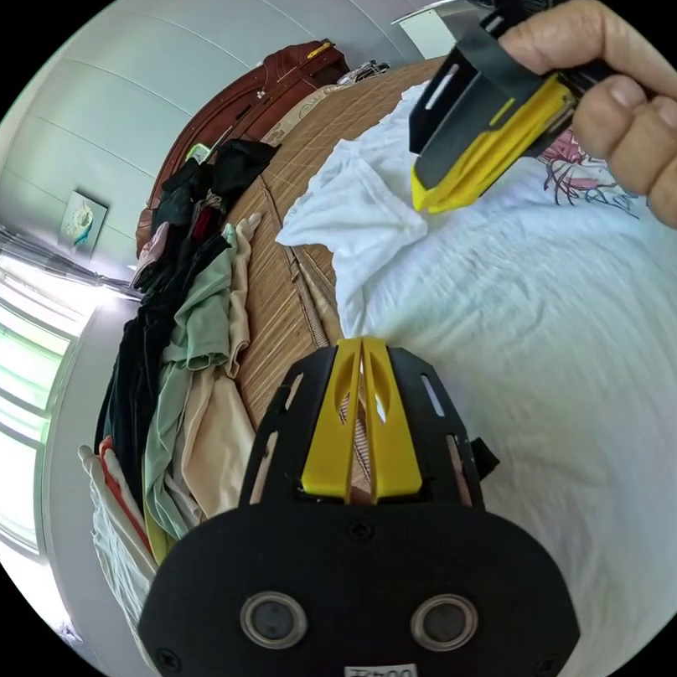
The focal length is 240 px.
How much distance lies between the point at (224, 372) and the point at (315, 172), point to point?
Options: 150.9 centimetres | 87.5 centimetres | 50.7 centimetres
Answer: 50.7 centimetres
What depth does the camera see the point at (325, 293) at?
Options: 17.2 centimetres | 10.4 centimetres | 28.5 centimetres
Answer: 28.5 centimetres
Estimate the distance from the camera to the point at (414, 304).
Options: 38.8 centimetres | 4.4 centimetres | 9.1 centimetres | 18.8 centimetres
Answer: 18.8 centimetres
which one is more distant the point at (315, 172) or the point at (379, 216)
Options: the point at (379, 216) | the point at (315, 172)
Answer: the point at (315, 172)
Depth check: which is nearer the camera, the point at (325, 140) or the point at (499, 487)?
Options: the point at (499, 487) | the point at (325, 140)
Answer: the point at (499, 487)
